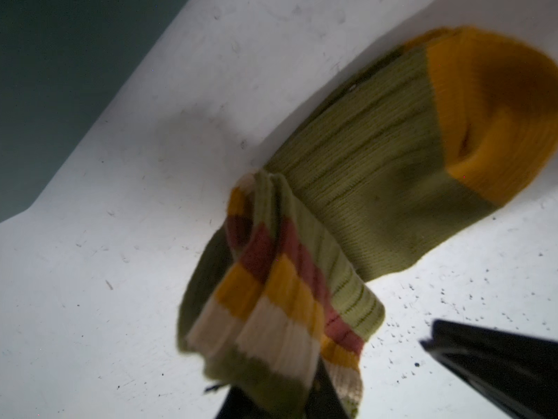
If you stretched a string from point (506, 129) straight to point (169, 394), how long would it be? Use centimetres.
about 28.5 cm
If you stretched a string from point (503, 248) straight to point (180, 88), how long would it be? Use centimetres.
about 17.4 cm
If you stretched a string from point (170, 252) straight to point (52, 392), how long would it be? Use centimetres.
about 23.4 cm
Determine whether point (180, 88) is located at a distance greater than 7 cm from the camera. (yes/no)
yes
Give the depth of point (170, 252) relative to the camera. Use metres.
about 0.144 m
